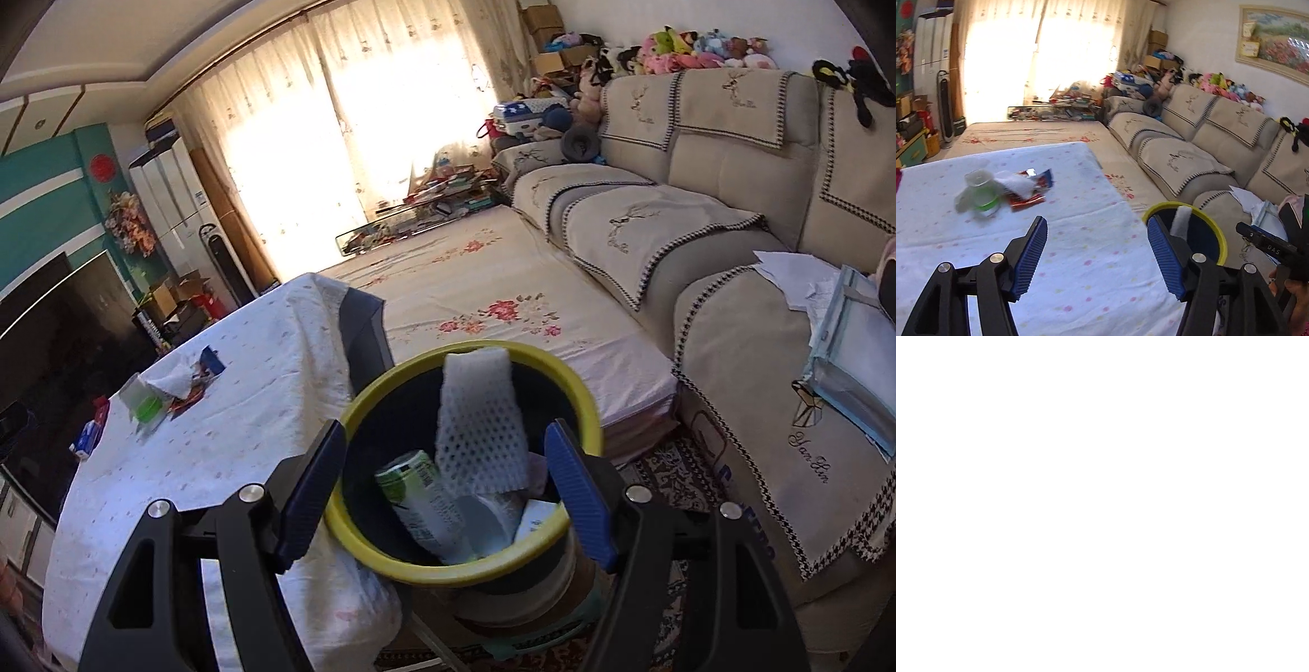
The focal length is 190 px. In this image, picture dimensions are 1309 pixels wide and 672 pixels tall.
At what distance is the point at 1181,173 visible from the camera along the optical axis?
114.5 centimetres

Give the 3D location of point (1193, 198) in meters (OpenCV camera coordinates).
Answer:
(0.537, 0.172, 1.033)

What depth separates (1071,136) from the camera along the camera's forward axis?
2024 mm

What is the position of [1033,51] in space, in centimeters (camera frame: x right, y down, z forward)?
(-95.6, -165.3, 221.4)

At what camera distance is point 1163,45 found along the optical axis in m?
2.449

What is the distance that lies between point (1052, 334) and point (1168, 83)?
8.508 ft

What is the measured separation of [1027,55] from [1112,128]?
164.0 centimetres

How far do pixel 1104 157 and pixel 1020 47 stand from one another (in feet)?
6.632

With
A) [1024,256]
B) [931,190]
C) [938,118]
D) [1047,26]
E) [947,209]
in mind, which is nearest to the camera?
[1024,256]

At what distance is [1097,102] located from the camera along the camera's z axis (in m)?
2.711

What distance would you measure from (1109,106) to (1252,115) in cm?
168.1

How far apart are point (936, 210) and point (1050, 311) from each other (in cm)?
28.7

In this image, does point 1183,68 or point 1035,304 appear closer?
point 1035,304

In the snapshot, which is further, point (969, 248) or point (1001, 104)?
point (1001, 104)

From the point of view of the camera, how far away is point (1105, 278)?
23.9 centimetres

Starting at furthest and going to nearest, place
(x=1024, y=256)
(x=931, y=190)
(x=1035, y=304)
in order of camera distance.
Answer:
(x=931, y=190)
(x=1035, y=304)
(x=1024, y=256)

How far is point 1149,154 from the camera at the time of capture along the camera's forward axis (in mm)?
1458

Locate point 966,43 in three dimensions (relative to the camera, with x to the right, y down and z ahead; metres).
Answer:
(-1.887, -1.786, 1.744)

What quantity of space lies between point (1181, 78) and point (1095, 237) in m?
2.452

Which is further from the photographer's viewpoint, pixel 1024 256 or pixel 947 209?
pixel 947 209

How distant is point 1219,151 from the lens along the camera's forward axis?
1.393 m

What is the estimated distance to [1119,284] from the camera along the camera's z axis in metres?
0.234

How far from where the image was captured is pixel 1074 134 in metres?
2.077
